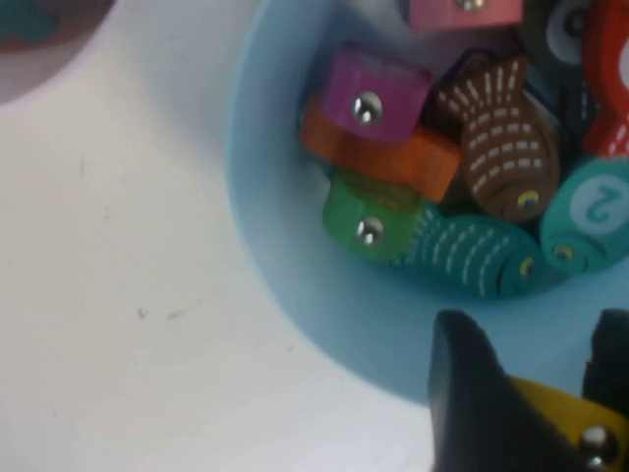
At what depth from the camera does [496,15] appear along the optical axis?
0.116 meters

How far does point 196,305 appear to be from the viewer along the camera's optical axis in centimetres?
20.6

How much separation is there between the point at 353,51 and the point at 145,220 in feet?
0.306

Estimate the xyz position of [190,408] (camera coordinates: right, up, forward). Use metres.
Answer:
(-0.044, -0.062, 0.224)

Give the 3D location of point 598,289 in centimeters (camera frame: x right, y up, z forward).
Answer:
(7.6, -1.2, 15.7)

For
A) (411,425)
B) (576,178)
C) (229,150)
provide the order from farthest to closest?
1. (411,425)
2. (576,178)
3. (229,150)

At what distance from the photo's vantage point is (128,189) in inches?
7.58

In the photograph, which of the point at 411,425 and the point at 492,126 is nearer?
the point at 492,126

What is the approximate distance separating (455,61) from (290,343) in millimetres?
106

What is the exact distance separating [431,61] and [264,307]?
0.313 ft

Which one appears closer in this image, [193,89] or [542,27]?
[542,27]

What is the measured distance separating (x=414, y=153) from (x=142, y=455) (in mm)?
168

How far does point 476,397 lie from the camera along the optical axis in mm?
81

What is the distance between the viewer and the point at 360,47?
0.483 ft

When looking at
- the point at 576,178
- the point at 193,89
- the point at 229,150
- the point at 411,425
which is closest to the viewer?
the point at 229,150

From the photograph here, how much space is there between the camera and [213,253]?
0.645 feet

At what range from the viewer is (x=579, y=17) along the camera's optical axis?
134mm

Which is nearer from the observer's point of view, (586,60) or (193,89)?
(586,60)

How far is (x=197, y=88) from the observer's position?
0.576 ft

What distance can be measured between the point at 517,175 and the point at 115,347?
0.151m

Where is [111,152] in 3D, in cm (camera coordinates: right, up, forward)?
(-6.2, 2.8, 18.8)

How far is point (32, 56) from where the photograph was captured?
0.152 m

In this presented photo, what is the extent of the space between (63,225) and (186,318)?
52 mm
